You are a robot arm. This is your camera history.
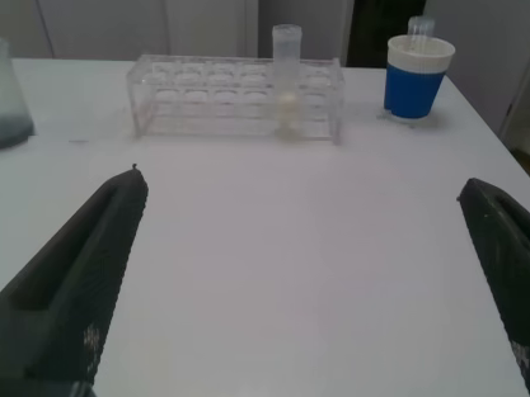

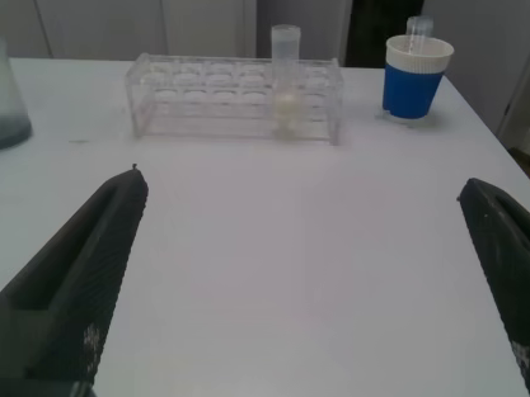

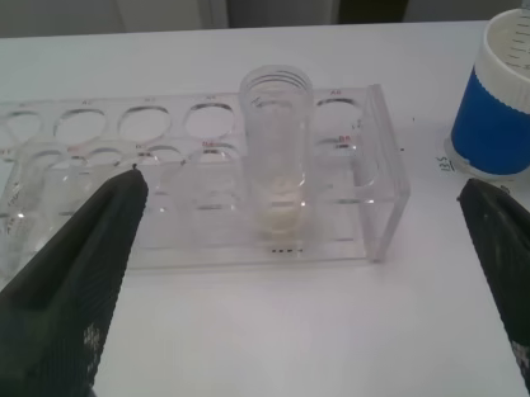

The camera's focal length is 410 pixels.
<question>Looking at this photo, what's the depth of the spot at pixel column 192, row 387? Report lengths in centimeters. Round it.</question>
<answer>about 22 centimeters</answer>
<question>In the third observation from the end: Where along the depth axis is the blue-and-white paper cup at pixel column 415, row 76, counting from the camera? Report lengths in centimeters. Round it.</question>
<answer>about 48 centimeters</answer>
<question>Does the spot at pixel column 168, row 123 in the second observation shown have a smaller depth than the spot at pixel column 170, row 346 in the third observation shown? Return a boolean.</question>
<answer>false</answer>
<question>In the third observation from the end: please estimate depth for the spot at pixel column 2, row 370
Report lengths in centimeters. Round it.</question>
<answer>about 7 centimeters</answer>
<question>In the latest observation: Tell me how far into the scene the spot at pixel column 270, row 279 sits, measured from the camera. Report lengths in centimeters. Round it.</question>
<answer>about 25 centimeters</answer>
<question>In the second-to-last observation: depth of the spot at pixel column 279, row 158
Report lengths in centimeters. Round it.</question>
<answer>about 46 centimeters</answer>
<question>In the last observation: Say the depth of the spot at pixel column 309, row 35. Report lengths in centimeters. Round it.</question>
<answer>about 38 centimeters</answer>
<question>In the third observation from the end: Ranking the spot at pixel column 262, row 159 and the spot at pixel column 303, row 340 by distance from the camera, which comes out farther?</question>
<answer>the spot at pixel column 262, row 159</answer>
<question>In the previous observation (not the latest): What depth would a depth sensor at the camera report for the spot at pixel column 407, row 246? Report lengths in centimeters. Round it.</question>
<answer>about 35 centimeters</answer>
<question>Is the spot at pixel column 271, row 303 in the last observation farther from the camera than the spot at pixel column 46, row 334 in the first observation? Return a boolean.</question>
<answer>true</answer>
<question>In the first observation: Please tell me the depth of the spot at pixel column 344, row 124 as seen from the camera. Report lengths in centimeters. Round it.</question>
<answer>about 52 centimeters</answer>
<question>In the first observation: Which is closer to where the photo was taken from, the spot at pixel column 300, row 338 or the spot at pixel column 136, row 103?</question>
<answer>the spot at pixel column 300, row 338</answer>
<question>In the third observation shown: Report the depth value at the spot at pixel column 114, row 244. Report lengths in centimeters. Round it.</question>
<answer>about 10 centimeters</answer>
